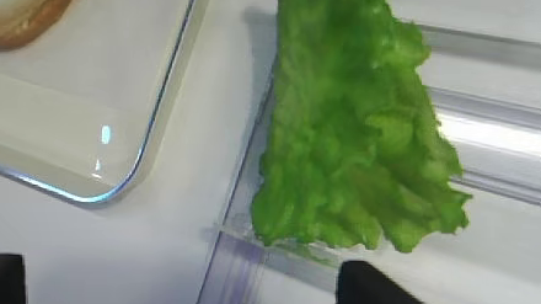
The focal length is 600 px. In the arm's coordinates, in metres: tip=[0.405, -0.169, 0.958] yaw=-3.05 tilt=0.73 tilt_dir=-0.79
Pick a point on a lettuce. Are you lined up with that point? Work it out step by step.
Lettuce: pixel (359, 164)
Spot straight below the gripper: (362, 277)
Error right in the picture ≈ 0.019 m
Error up in the picture ≈ 0.034 m
Picture right, in the arm's axes = (cos(yaw), sin(yaw)) = (cos(-3.05), sin(-3.05)) = (-0.996, -0.091)
Picture up, in the arm's axes = (-sin(yaw), cos(yaw)) = (0.091, -0.996)
Move = error right · picture right + error up · picture up = 0.019 · (-0.996, -0.091) + 0.034 · (0.091, -0.996) = (-0.016, -0.036) m
New position = tip + move = (0.405, -0.169) + (-0.016, -0.036) = (0.389, -0.205) m
Distance to move = √((-0.016)² + (-0.036)²) = 0.039 m
Lined up (within 0.02 m)? 0.039 ≥ 0.02, so no
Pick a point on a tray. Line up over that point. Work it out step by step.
Tray: pixel (58, 115)
Spot straight below the gripper: (362, 277)
Error right in the picture ≈ -0.160 m
Error up in the picture ≈ 0.086 m
Picture right, in the arm's axes = (cos(yaw), sin(yaw)) = (cos(-3.05), sin(-3.05)) = (-0.996, -0.091)
Picture up, in the arm's axes = (-sin(yaw), cos(yaw)) = (0.091, -0.996)
Move = error right · picture right + error up · picture up = -0.160 · (-0.996, -0.091) + 0.086 · (0.091, -0.996) = (0.167, -0.071) m
New position = tip + move = (0.405, -0.169) + (0.167, -0.071) = (0.572, -0.240) m
Distance to move = √(0.167² + (-0.071)²) = 0.181 m
Lined up before the move (within 0.02 m)? 0.181 ≥ 0.02, so no
